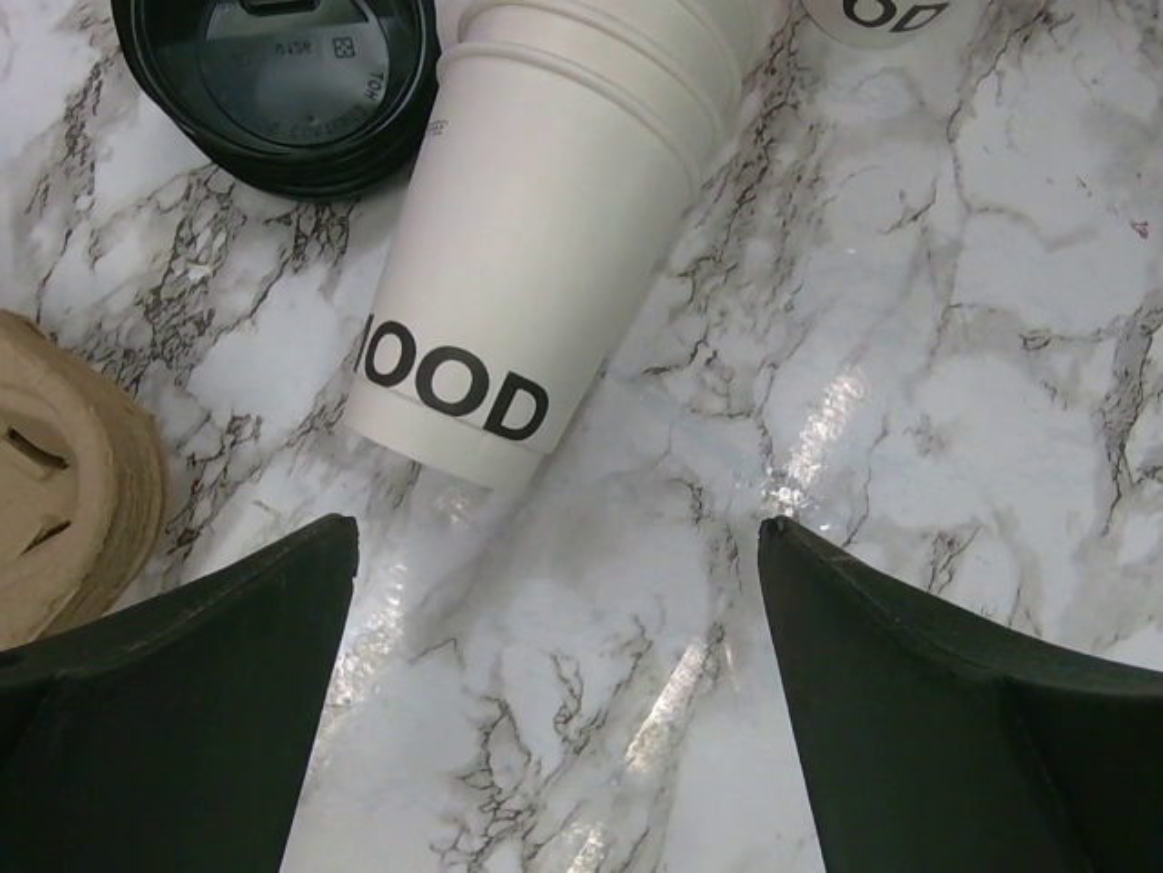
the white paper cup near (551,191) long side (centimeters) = 11.2
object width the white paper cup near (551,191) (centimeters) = 7.4
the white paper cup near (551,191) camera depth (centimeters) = 18.7
